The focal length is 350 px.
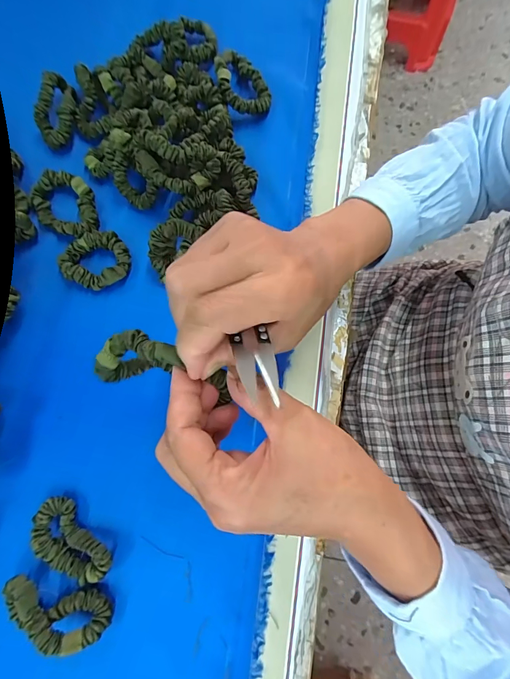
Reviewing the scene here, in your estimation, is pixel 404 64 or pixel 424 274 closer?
pixel 424 274

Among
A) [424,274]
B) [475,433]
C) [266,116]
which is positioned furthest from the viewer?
[424,274]

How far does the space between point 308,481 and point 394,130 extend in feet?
4.429

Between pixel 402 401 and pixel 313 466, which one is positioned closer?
pixel 313 466

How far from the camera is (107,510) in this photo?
0.950ft

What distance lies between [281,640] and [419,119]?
56.94 inches

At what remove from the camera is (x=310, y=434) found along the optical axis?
172mm

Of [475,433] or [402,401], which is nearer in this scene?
[475,433]

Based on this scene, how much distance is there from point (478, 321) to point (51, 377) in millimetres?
353

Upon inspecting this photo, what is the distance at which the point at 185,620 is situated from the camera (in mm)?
271

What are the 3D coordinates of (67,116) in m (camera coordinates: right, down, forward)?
(-0.176, -0.209, 0.324)

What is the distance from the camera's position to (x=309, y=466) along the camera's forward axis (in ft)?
0.540

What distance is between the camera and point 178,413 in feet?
0.588

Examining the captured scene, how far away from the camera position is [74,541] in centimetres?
27.2

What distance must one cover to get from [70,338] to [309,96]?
1.153 ft

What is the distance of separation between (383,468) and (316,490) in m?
0.242

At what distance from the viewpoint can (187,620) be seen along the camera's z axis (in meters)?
0.271

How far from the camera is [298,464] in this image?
164mm

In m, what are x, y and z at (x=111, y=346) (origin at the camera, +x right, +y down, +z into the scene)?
(-0.084, 0.004, 0.203)

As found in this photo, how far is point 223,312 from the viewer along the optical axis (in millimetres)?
162

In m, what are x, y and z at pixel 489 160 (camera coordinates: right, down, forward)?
(0.189, -0.144, 0.279)

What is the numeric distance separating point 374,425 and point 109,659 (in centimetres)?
30.9

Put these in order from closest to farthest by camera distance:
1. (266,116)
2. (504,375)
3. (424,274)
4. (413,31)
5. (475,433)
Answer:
1. (504,375)
2. (475,433)
3. (266,116)
4. (424,274)
5. (413,31)
